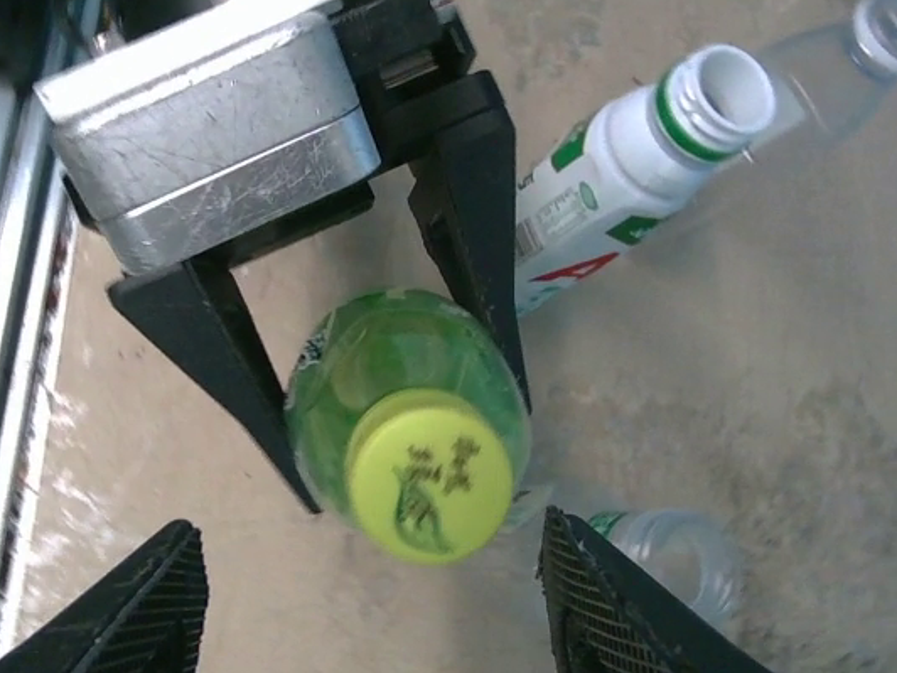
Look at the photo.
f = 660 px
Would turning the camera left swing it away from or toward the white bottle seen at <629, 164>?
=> Away from
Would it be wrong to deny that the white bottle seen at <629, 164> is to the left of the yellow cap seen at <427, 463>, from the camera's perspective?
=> No
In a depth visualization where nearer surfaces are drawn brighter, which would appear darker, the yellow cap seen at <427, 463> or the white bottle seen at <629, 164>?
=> The white bottle
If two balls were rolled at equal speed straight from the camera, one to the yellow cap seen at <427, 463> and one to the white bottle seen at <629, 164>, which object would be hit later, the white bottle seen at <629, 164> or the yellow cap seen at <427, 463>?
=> The white bottle
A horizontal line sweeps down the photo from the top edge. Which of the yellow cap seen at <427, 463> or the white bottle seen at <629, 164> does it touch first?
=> The white bottle
